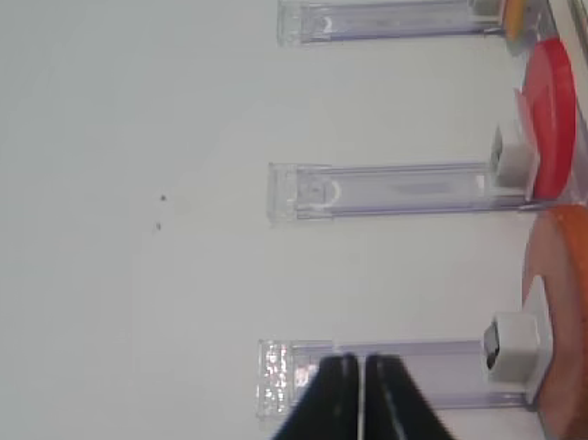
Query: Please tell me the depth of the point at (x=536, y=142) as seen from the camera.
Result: 33.0 cm
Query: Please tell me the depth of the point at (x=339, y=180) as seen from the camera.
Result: 38.2 cm
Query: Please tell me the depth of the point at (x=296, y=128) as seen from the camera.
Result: 41.1 cm
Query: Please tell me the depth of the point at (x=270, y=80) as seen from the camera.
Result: 43.7 cm
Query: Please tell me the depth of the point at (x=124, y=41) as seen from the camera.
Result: 47.5 cm
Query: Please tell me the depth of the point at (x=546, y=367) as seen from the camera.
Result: 26.5 cm
